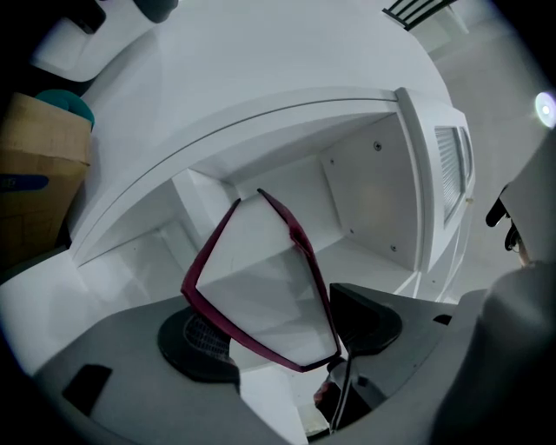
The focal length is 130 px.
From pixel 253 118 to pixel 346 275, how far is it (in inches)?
11.51

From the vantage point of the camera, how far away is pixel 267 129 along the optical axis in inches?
3.28

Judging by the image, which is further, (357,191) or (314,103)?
(357,191)

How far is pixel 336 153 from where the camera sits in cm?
25.1

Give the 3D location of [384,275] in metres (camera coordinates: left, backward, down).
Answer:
(-0.191, -0.197, 0.101)

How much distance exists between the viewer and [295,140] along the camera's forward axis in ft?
0.427

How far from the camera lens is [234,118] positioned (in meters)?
0.078

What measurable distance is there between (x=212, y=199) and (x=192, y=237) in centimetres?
26.4

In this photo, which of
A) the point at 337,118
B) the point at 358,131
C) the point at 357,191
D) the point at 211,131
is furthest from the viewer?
the point at 357,191

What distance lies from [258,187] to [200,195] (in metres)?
0.230

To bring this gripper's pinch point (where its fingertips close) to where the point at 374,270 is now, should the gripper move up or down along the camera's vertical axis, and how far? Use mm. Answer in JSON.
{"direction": "down", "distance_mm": 44}

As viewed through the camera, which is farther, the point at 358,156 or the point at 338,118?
the point at 358,156

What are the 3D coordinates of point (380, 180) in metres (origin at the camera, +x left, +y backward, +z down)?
(-0.162, -0.179, -0.067)

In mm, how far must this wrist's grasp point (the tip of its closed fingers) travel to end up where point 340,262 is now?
226

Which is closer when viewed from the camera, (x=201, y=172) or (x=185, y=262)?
(x=201, y=172)

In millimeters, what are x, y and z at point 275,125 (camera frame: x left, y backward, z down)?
(4, -84, -71)

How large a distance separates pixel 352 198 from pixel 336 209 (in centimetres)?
8.7

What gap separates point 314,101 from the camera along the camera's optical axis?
0.277ft

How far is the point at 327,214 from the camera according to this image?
0.358m

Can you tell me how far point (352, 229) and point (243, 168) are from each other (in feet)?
0.993

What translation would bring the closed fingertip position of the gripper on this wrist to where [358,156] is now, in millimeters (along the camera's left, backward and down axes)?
(-130, -92, -170)

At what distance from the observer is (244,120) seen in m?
0.080

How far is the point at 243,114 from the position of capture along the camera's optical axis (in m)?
0.078

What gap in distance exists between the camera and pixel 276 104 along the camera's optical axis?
3.16 inches

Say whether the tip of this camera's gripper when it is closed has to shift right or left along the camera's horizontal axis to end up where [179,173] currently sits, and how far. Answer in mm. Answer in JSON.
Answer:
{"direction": "left", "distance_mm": 82}

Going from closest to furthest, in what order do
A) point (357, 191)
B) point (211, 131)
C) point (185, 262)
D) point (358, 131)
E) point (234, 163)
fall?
point (211, 131), point (234, 163), point (358, 131), point (357, 191), point (185, 262)

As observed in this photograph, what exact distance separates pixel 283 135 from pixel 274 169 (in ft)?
0.678
